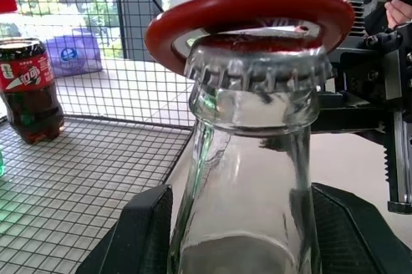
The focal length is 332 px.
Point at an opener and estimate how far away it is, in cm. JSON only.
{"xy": [249, 14], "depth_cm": 6.0}
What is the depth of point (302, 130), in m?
0.079
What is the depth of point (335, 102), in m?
0.147
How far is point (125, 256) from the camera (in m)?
0.066
